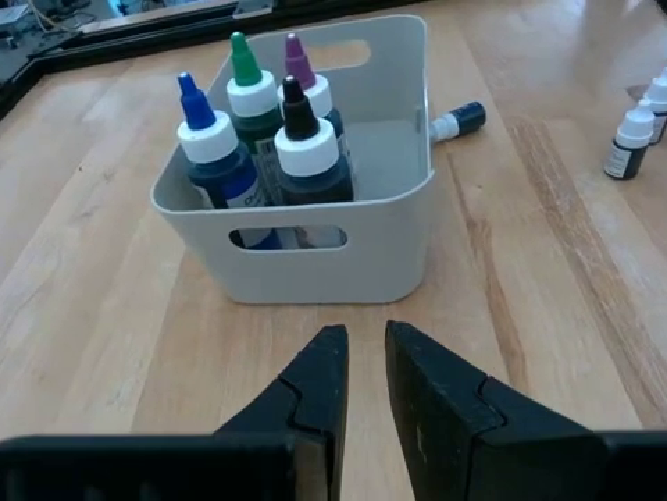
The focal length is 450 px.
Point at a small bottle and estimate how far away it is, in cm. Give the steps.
Location: (624, 160)
Opposite edges: (617, 178), (647, 100)
Span in pixels = sqrt((647 - 617)^2 + (178 - 100)^2) = 84 px
Real span: about 4.6 cm
Distance = focal length * real span / span in pixels = 450 * 4.6 / 84 = 24.6 cm
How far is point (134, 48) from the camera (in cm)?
58.1
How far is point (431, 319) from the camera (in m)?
0.238
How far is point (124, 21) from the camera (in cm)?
64.7
